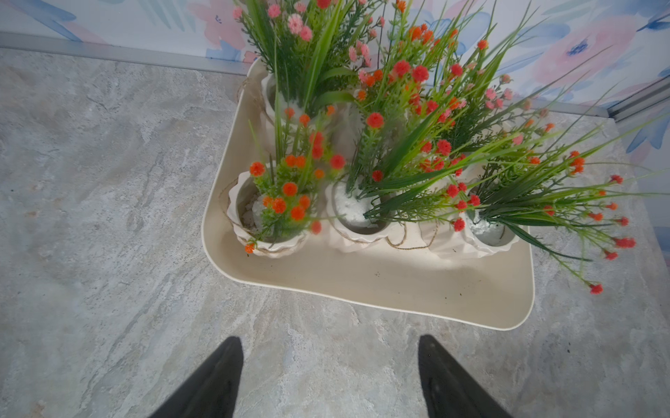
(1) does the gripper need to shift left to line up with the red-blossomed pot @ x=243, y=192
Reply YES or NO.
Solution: YES
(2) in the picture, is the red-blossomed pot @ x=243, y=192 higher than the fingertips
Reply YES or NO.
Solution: YES
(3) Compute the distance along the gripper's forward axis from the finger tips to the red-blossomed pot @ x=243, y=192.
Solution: 148 millimetres
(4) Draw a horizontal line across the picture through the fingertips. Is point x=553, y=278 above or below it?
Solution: above
